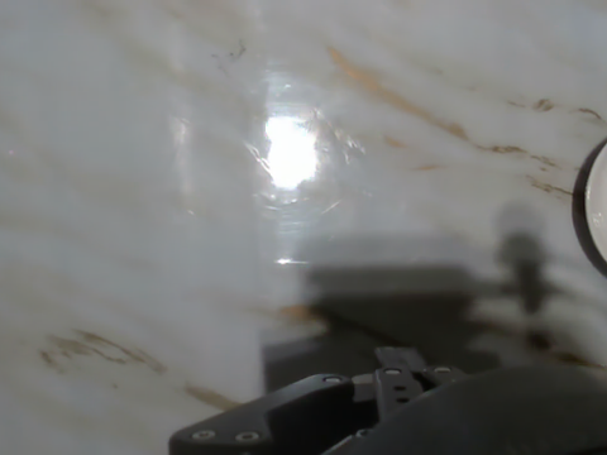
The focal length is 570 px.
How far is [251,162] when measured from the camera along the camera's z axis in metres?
0.339

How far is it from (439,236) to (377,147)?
0.065 meters

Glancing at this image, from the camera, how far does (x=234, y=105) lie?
0.338 meters

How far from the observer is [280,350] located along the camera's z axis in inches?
13.52

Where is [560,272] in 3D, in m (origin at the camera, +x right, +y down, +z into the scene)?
(0.153, 0.027, 0.344)

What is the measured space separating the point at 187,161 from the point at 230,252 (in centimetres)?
6.0

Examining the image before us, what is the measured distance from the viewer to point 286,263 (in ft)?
1.121

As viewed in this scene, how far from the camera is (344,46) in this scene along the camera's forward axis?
33.8 centimetres

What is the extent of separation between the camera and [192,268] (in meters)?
0.341

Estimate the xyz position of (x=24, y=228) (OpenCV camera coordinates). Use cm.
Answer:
(-16.5, 0.0, 33.9)

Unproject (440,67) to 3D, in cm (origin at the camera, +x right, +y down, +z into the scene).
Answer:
(8.1, -9.4, 33.8)

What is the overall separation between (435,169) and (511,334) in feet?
0.356

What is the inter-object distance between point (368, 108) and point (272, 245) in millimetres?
100

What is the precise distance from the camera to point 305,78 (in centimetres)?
33.8

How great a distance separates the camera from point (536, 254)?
1.125ft

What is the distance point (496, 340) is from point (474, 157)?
11.0 cm

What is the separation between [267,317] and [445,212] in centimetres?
12.4

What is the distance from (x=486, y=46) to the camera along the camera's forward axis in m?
0.338
